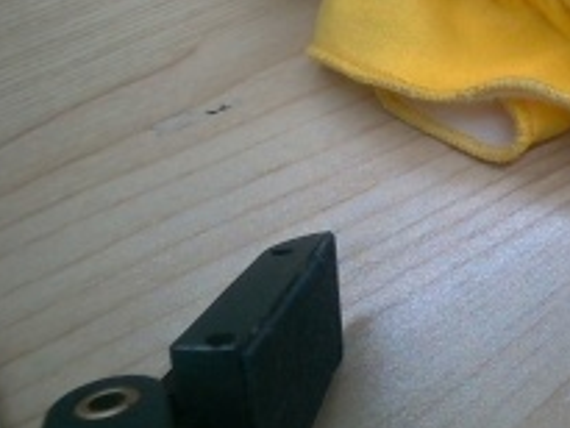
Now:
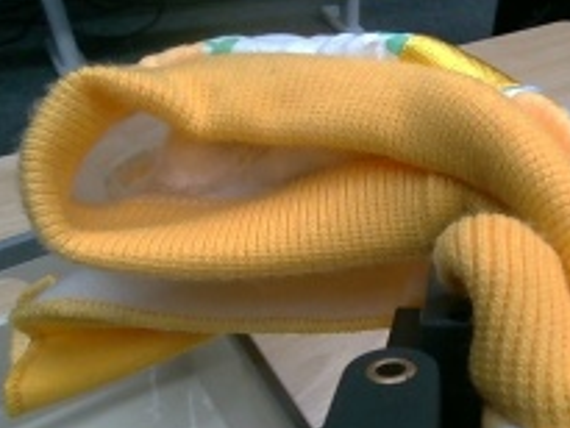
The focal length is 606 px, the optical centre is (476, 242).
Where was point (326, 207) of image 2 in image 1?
out of view
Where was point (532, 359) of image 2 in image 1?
moved
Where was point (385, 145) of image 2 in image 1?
out of view
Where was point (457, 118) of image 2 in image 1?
out of view
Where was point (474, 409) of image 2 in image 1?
moved
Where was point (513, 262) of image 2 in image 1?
moved
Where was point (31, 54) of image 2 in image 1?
out of view
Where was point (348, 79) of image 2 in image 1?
out of view
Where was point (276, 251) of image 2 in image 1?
out of view
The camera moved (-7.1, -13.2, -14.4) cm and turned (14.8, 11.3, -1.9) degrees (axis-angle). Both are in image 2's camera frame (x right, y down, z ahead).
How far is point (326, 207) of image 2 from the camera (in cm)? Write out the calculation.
In image 1: out of view, so can't triangulate
Depth ≈ 9.6 cm
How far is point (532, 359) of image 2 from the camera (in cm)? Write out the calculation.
In image 1: it moved, so can't triangulate
Depth ≈ 6.9 cm
